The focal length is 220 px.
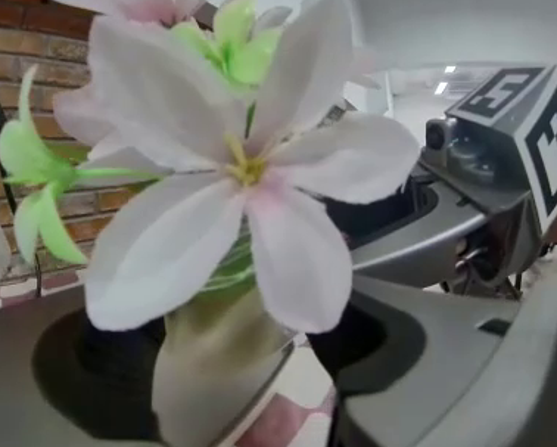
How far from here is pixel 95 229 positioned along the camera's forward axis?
0.413 metres

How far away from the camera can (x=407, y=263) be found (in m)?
0.112

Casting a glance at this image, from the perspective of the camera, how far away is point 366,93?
90.52 inches

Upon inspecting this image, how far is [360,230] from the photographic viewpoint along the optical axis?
0.194 metres

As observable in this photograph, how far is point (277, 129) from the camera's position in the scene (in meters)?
0.063

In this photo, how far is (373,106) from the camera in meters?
2.455

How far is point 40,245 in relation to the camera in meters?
0.304

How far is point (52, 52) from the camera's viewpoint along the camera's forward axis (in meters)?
0.205

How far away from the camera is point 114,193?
43.7cm
